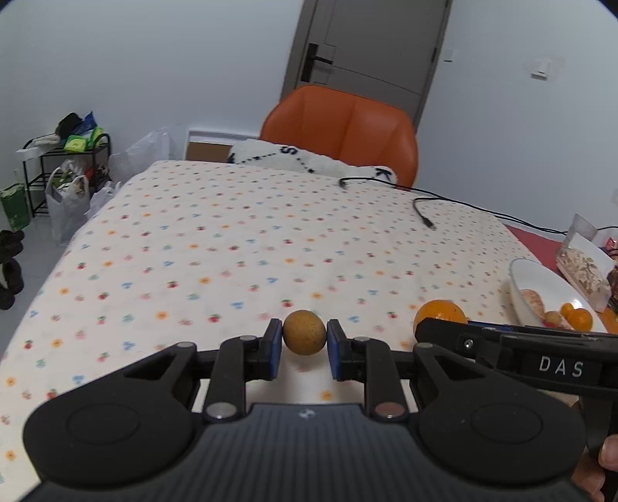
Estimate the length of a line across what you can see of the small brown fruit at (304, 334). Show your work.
Physical size ~ 2.5 cm
Edge pixels: (304, 310), (304, 355)
Size in pixels = 355 - 310 = 45 px
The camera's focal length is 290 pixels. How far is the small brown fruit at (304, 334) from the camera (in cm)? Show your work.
Distance = focal length * physical size / size in pixels = 290 * 2.5 / 45 = 16.1 cm
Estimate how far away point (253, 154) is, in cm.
73.2
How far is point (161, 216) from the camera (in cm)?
27.3
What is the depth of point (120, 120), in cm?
127.1
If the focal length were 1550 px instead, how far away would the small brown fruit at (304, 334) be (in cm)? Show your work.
Distance = focal length * physical size / size in pixels = 1550 * 2.5 / 45 = 86.1 cm
